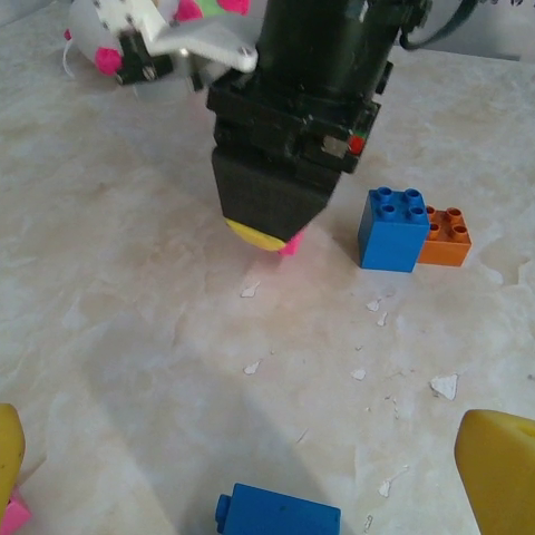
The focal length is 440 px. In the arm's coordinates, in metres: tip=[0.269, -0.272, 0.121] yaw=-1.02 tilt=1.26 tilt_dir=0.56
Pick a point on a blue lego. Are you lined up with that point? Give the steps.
Blue lego: pixel (278, 516)
Spot straight below the gripper: below the image
Gap right in the image: about 0.013 m
Gap up in the image: about 0.006 m
Image right, in the arm's axes = (cos(yaw), sin(yaw)) = (cos(-1.02), sin(-1.02)) = (0.523, -0.852)
Image up, in the arm's axes = (-sin(yaw), cos(yaw)) = (0.852, 0.523)
Move = gap right * image right + gap up * image up = 0.013 * (0.523, -0.852) + 0.006 * (0.852, 0.523) = (0.012, -0.008) m
New position = tip + move = (0.269, -0.272) + (0.012, -0.008) = (0.281, -0.280) m
Distance to move = sqrt(0.012^2 + (-0.008)^2) = 0.014 m
Lined up (within 0.02 m)? 0.014 < 0.02, so yes
